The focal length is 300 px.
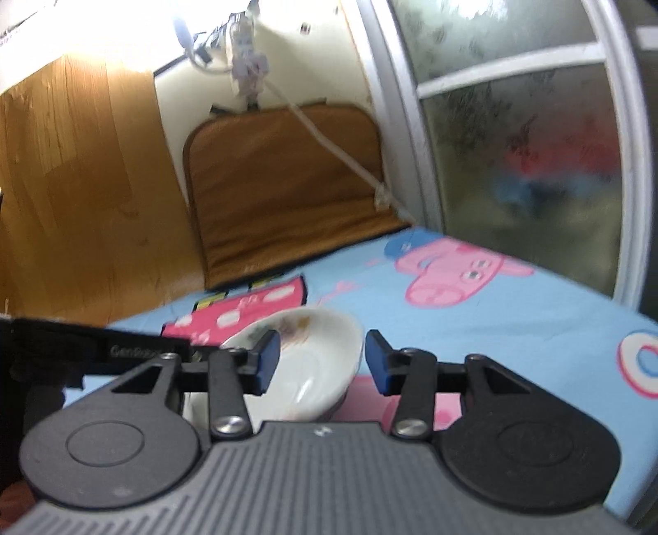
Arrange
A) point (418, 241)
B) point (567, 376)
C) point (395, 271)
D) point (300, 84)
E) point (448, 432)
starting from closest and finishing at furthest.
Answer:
point (448, 432), point (567, 376), point (395, 271), point (418, 241), point (300, 84)

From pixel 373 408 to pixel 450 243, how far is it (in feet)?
0.928

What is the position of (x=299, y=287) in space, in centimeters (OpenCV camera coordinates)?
(-2.6, 3.1, 38.1)

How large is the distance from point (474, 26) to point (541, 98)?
15.8 centimetres

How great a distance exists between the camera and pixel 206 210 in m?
0.512

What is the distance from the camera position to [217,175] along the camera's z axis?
0.500 meters

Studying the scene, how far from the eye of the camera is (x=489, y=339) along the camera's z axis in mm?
198

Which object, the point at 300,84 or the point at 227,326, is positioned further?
the point at 300,84

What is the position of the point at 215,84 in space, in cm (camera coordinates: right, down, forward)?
(-19.4, -33.0, 47.1)

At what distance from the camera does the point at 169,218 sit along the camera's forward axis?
1.670ft

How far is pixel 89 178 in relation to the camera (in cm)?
42.9

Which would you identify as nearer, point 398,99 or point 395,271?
point 395,271

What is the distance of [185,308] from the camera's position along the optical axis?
0.433 metres

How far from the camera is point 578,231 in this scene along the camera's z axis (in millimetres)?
317

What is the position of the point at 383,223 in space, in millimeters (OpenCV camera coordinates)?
(119, -74, 565)

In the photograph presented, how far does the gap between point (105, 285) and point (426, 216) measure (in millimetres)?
679

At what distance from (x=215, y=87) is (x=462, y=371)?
1.897ft

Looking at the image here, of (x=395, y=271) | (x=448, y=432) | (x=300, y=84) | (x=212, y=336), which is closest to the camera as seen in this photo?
(x=448, y=432)

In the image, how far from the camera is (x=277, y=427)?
0.181ft

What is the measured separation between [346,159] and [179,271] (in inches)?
15.12

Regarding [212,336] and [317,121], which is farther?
[317,121]

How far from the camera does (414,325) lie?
244mm

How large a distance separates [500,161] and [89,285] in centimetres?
77.6
